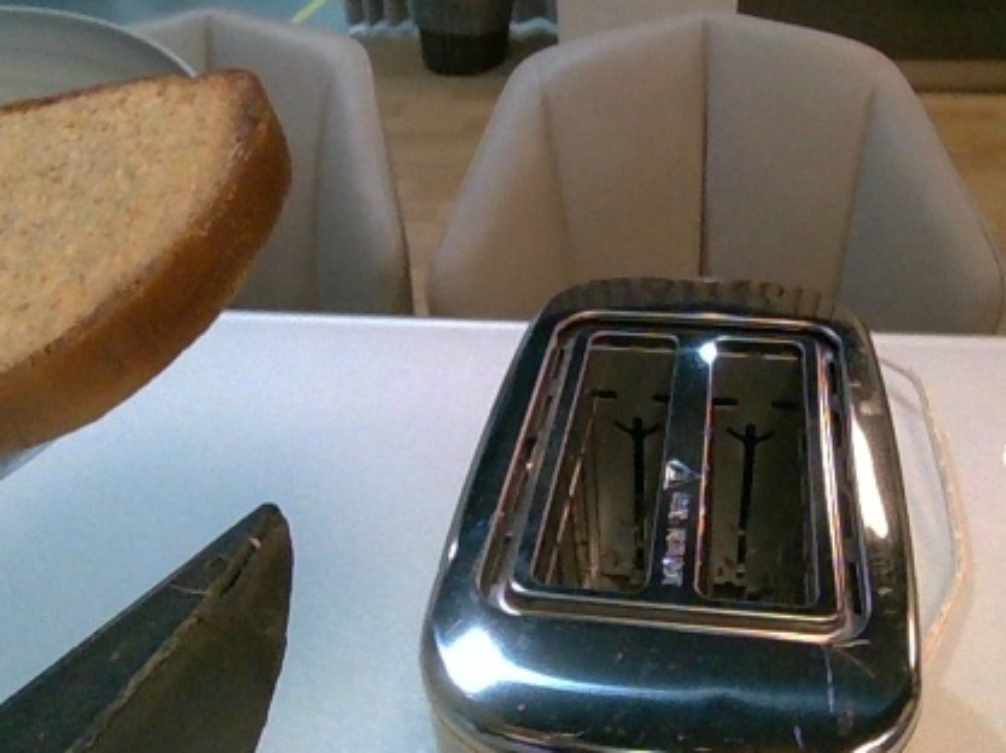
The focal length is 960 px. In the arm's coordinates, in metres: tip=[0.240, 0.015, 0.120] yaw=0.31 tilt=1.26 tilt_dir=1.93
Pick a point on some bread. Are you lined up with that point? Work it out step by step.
Bread: pixel (39, 247)
Going straight down, the gripper lands at: (694, 659)
Error right in the image ≈ -0.135 m
Error up in the image ≈ 0.099 m
Image right, in the arm's axes = (cos(yaw), sin(yaw)) = (cos(0.31), sin(0.31)) = (0.952, 0.305)
Image up, in the arm's axes = (-sin(yaw), cos(yaw)) = (-0.305, 0.952)
Move = error right × image right + error up × image up = -0.135 × (0.952, 0.305) + 0.099 × (-0.305, 0.952) = (-0.159, 0.053) m
Target = tip + move = (0.240, 0.015) + (-0.159, 0.053) = (0.081, 0.068) m
Length of the move = √((-0.159)² + 0.053²) = 0.168 m
Lined up (within 0.02 m)? 0.168 ≥ 0.02, so no
